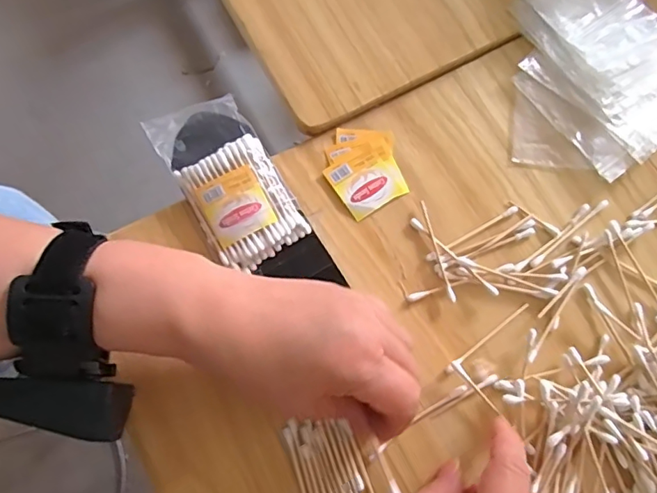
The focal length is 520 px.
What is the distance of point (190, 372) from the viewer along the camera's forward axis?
12.18 inches

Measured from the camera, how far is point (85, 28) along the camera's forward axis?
1009 mm

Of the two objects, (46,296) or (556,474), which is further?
(556,474)

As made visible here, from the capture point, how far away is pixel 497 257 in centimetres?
34.0

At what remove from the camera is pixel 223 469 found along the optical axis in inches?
12.12

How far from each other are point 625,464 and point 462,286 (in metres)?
0.139

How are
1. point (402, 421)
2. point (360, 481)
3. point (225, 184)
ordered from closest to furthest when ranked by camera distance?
point (402, 421)
point (360, 481)
point (225, 184)

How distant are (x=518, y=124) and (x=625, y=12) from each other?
113 millimetres

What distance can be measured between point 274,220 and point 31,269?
136 millimetres

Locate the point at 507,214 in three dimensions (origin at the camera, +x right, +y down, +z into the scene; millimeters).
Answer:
(120, -22, 345)

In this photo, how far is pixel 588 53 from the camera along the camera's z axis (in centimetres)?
35.2

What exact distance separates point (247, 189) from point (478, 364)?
0.183 metres

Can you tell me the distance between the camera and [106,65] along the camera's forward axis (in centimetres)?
98.2

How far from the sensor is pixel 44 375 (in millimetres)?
260

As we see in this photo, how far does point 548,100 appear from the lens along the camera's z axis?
0.364m

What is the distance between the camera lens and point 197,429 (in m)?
0.309

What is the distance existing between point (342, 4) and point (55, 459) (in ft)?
2.500

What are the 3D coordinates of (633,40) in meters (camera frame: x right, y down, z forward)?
(0.213, -0.144, 0.356)

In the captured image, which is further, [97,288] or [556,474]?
[556,474]

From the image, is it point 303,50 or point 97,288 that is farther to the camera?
point 303,50

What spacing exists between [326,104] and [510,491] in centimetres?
25.8

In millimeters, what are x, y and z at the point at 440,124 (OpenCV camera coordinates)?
(79, -86, 366)

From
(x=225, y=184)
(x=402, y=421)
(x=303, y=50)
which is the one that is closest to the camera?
(x=402, y=421)
